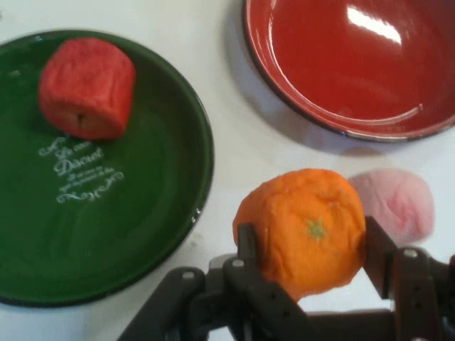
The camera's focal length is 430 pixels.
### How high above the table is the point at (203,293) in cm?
21.7 cm.

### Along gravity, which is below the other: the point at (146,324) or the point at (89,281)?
The point at (89,281).

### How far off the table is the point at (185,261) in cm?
0.0 cm.

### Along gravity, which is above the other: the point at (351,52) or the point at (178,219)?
The point at (178,219).

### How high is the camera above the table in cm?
35.1 cm.

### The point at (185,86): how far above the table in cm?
3.2 cm.

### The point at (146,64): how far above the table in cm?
2.9 cm.

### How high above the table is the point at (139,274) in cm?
3.2 cm.

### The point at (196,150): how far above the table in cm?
2.3 cm.

